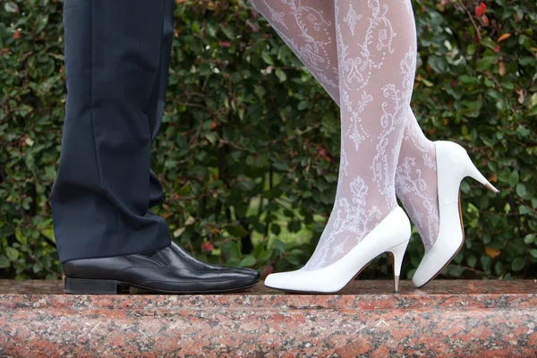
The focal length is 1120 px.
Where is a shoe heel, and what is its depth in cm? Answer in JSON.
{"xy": [90, 286], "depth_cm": 165.6}
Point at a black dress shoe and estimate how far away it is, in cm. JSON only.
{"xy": [155, 274], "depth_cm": 165.7}
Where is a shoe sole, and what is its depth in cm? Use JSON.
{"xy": [121, 285], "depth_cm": 166.3}
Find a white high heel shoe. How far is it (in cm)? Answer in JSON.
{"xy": [448, 208], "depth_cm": 176.3}
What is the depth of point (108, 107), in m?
1.622
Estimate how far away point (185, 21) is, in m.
2.299
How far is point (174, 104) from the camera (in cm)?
232.3
